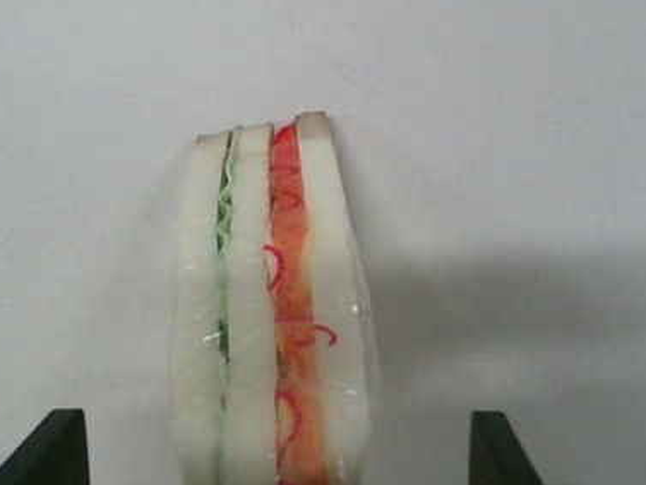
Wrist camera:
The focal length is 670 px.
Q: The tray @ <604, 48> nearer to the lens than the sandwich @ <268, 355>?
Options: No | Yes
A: No
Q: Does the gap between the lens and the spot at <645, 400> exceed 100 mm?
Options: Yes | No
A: Yes
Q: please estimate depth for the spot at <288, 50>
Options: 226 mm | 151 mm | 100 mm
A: 226 mm
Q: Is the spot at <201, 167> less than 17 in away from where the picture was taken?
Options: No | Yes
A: Yes
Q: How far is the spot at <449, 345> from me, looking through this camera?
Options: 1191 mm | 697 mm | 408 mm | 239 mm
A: 239 mm
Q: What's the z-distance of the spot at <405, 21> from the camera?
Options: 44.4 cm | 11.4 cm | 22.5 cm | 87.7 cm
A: 22.5 cm
